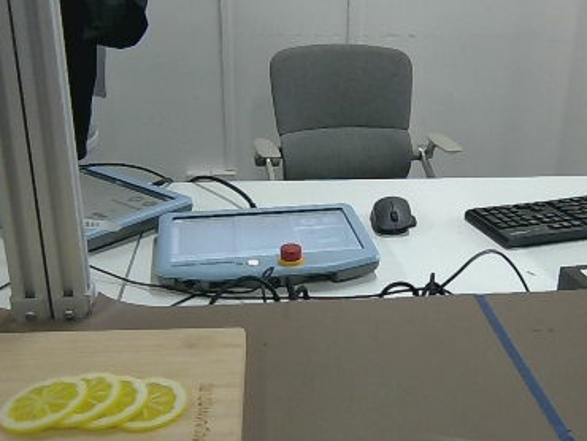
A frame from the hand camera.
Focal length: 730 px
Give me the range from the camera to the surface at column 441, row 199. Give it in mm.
1298 mm

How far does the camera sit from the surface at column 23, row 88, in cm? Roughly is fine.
60 cm

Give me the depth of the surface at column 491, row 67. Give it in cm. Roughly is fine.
261 cm

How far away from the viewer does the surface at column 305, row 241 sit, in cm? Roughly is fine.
105 cm

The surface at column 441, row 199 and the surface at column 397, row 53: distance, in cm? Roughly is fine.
103 cm

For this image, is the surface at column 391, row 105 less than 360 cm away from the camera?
Yes

